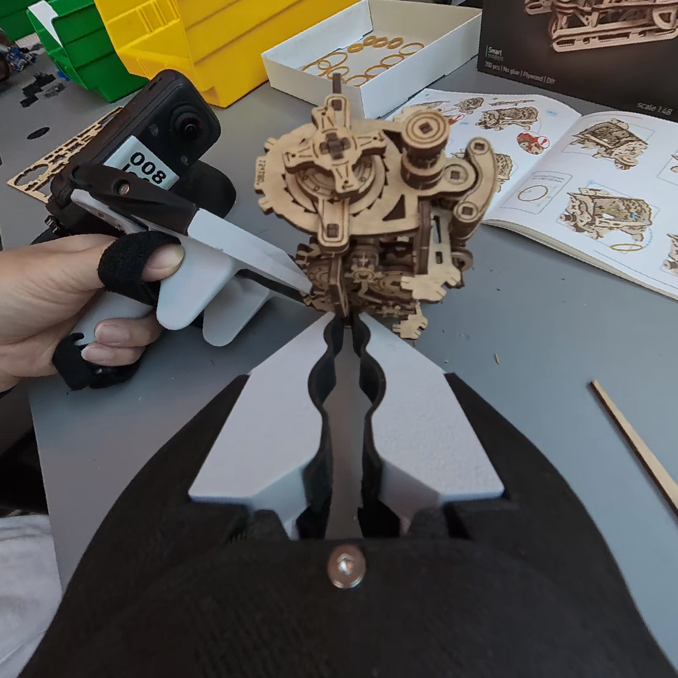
Who's closer to the camera, pixel x=19, y=344 or pixel x=552, y=92?
=> pixel x=19, y=344
So how far away from us is pixel x=5, y=7 in this picture in mm?
=> roughly 990 millimetres
From the camera, how far is pixel x=282, y=418 in mm?
=> roughly 81 millimetres
Pixel x=332, y=65 or pixel x=237, y=175, which one's closer?
=> pixel x=237, y=175
Distance of pixel x=481, y=294 from the lens in mm?
=> roughly 187 millimetres
